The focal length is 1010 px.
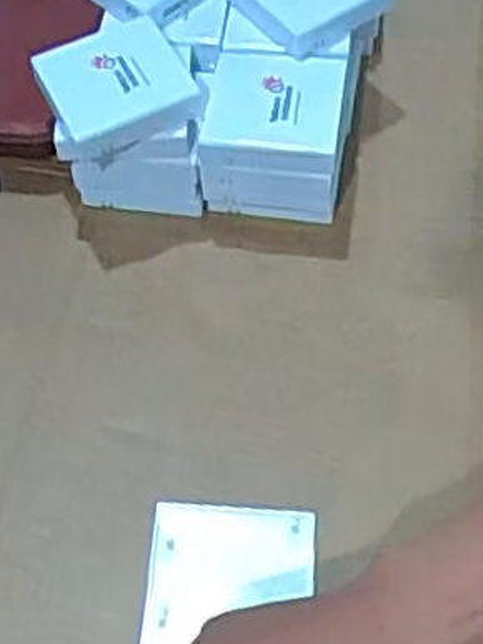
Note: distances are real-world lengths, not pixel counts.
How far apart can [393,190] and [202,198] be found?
0.434 ft

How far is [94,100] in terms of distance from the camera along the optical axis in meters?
0.613

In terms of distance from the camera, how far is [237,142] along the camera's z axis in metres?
0.624

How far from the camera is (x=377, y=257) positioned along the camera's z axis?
0.669 metres

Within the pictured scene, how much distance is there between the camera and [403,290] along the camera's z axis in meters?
0.651

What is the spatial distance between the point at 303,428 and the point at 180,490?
0.081m

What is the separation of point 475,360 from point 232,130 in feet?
0.664

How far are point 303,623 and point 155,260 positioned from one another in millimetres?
300

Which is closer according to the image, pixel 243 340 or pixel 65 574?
pixel 65 574

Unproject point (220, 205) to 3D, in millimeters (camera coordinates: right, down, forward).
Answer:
(-14, -80, 685)

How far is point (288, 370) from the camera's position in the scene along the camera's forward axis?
24.66 inches

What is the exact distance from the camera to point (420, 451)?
0.593m

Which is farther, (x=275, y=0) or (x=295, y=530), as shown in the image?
(x=275, y=0)

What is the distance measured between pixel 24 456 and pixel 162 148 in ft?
0.681

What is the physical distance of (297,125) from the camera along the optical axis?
0.628 m

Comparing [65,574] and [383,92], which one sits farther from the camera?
[383,92]

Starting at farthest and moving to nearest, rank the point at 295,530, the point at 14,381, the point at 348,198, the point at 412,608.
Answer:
the point at 348,198 → the point at 14,381 → the point at 295,530 → the point at 412,608

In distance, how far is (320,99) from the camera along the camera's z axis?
64.2cm

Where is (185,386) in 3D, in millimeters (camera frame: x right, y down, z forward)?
(-34, 39, 623)

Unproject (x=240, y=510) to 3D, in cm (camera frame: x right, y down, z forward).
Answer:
(-0.1, 10.1, 56.5)

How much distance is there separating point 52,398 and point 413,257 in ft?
0.818

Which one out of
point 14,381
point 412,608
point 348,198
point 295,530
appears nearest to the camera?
point 412,608

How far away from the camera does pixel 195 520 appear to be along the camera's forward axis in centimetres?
56.0
